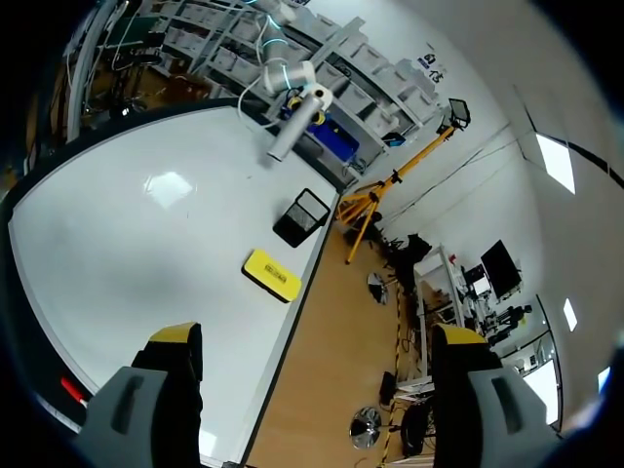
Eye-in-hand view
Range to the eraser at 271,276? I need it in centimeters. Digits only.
35

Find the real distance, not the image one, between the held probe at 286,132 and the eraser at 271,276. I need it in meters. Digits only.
0.33

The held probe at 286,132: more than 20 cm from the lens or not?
Yes

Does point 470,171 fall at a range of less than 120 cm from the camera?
No

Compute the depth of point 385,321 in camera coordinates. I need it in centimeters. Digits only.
189

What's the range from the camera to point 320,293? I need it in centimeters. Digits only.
156

